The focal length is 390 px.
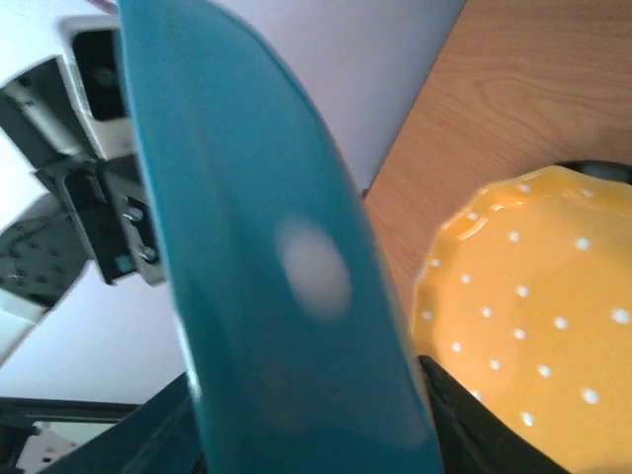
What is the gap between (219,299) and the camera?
2.45 inches

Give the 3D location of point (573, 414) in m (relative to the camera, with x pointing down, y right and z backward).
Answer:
(0.099, 0.142, -0.211)

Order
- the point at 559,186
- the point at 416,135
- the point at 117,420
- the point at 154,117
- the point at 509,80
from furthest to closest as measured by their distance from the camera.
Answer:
the point at 117,420 → the point at 416,135 → the point at 509,80 → the point at 559,186 → the point at 154,117

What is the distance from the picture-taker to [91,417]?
0.743 meters

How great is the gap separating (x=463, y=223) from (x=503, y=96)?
0.472 feet

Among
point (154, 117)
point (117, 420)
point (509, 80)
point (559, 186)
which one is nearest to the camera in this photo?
point (154, 117)

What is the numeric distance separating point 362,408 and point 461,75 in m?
0.436

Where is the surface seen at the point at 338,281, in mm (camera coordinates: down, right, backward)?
(9, 4, -72)

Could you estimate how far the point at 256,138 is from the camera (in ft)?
0.234

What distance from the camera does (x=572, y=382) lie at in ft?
0.705

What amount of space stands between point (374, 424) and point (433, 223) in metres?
0.363

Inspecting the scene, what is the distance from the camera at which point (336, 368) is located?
2.64 inches

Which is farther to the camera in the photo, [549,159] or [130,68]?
[549,159]

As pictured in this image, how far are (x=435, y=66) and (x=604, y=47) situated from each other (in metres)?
0.213

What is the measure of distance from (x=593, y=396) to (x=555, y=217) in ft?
0.345

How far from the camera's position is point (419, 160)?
458 millimetres

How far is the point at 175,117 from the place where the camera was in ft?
0.219

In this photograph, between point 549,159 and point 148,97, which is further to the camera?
point 549,159

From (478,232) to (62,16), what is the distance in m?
0.496

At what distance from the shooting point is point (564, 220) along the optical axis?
0.238 m

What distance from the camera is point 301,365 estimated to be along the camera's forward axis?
0.065m

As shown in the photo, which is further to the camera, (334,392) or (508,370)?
(508,370)

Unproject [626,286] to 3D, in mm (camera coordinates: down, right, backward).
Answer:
(27, 163, -200)
